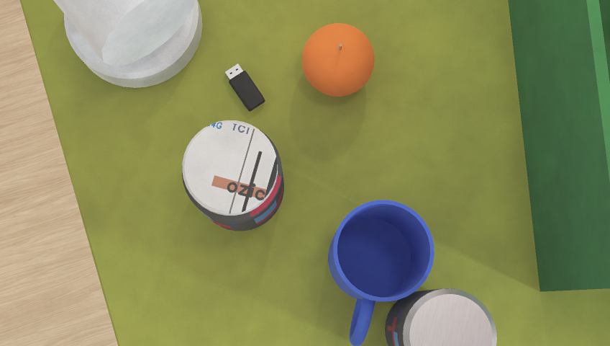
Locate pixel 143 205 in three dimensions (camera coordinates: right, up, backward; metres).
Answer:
(-0.142, -0.029, -0.662)

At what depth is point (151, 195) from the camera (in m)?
0.663

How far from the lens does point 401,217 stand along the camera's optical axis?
59.9 centimetres

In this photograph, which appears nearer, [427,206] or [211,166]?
[211,166]

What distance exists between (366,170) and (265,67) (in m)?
0.131

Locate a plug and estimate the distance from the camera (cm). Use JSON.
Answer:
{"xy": [244, 87], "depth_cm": 67.3}

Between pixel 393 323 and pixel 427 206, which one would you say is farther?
pixel 427 206

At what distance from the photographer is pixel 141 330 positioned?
2.111ft

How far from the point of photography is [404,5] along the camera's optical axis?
27.35 inches

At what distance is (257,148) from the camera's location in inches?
22.00

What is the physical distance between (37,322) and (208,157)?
2.774ft

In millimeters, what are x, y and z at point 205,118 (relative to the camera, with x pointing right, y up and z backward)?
(-89, 49, -675)

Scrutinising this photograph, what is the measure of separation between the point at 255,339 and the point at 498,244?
0.226 meters

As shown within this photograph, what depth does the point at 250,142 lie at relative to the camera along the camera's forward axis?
55.9 centimetres

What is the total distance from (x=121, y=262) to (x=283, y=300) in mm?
144

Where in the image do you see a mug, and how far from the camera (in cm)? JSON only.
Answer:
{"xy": [379, 258], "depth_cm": 65.1}

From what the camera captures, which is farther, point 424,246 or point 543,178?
point 543,178

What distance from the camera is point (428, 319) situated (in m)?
0.527

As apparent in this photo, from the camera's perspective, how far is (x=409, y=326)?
52.6 cm
